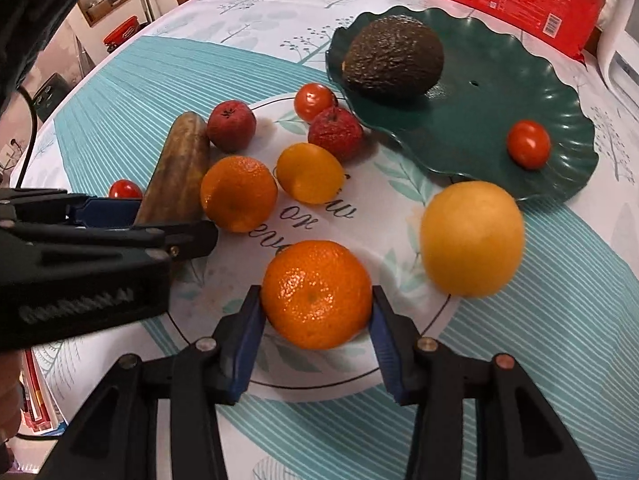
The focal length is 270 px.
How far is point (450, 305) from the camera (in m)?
0.123
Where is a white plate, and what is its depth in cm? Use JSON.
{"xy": [395, 217], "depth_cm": 14.6}
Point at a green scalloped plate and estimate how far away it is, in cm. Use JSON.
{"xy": [484, 110], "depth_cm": 16.7}
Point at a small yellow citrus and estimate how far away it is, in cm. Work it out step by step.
Position in the image: (310, 173)
Edge pixels: (282, 152), (336, 195)
Size in the image = √((336 - 282)² + (195 - 152)²) = 69 px
True size ≈ 3.6 cm
Depth = focal length × true size / size in the image = 270 × 3.6 / 69 = 14.1 cm
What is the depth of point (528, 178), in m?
0.130
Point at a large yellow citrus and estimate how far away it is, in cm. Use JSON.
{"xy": [471, 237], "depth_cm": 9.2}
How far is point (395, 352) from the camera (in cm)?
7.5
